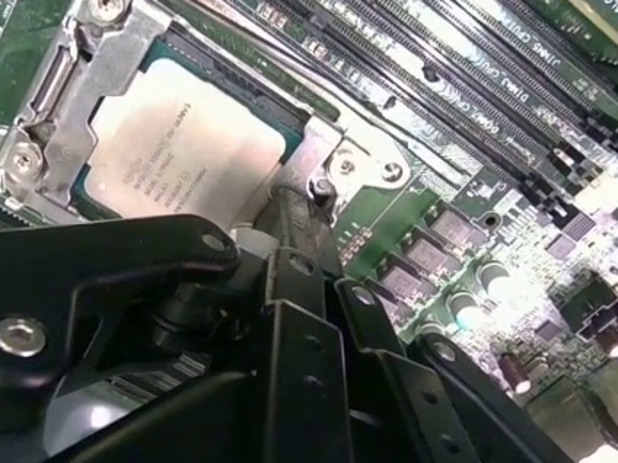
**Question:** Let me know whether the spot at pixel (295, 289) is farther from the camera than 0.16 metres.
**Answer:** No.

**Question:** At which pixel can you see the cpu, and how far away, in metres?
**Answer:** (177, 150), 0.146 metres

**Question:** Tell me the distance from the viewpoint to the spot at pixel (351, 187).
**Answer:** 0.157 metres.

